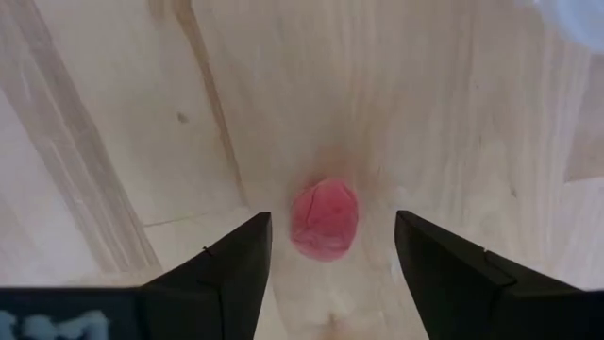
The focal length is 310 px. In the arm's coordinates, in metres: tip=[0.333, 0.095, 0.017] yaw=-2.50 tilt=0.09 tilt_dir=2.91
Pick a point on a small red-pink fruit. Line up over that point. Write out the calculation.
Small red-pink fruit: pixel (325, 212)
Spot straight below the gripper: (332, 223)
Offset right in the picture ≈ -0.002 m
Offset up in the picture ≈ 0.004 m
Picture right, in the arm's axes = (cos(yaw), sin(yaw)) = (cos(-2.50), sin(-2.50)) = (-0.801, -0.598)
Picture up, in the arm's axes = (-sin(yaw), cos(yaw)) = (0.598, -0.801)
Move = offset right · picture right + offset up · picture up = -0.002 · (-0.801, -0.598) + 0.004 · (0.598, -0.801) = (0.004, -0.002) m
New position = tip + move = (0.333, 0.095) + (0.004, -0.002) = (0.337, 0.093) m
Length of the move = √(0.004² + (-0.002)²) = 0.004 m
Lined up already (within 0.02 m)? 0.004 < 0.02, so yes
